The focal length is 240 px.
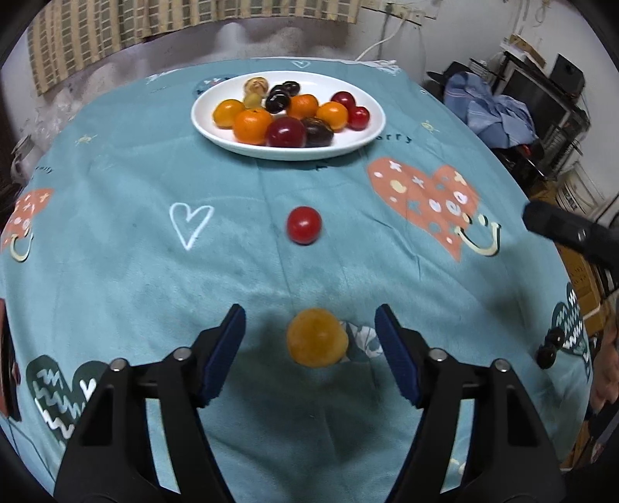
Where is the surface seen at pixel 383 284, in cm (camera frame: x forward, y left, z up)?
(18.0, -5.9, -3.1)

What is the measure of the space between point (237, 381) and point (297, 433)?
52 mm

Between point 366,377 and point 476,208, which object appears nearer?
point 366,377

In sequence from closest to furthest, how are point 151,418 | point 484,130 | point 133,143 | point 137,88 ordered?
point 151,418
point 133,143
point 137,88
point 484,130

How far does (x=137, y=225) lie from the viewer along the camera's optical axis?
0.181 meters

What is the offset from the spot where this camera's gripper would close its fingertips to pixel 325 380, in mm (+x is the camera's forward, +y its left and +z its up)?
(9, -11, -55)

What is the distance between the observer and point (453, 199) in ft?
0.795

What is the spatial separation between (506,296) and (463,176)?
0.550 feet

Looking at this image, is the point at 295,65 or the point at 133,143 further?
the point at 295,65

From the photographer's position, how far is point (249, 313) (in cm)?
15.8

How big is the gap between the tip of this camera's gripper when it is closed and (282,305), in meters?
0.038

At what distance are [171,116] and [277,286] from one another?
31.1cm

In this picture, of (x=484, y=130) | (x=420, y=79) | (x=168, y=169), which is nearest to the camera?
(x=168, y=169)

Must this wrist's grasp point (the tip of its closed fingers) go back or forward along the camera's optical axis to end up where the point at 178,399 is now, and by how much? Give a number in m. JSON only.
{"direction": "back", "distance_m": 0.080}

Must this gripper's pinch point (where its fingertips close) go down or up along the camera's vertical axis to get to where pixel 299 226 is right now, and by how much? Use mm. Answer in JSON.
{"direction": "up", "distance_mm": 49}

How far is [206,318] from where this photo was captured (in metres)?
0.152

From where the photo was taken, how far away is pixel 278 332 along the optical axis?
0.153 metres

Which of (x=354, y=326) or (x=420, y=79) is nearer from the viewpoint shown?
(x=354, y=326)

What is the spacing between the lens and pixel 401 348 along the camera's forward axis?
3.11 inches

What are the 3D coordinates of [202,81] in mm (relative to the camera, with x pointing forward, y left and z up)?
(334, 200, 309)

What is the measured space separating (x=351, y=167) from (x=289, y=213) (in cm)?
9.5

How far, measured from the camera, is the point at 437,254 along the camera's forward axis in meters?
0.199

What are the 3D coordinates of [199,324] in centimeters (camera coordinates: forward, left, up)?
(14.9, 7.8, -5.6)

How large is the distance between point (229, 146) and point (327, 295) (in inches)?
6.47

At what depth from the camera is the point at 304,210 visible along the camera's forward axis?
0.611 feet

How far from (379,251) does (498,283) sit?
0.144m

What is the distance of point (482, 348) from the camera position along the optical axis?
0.502 ft
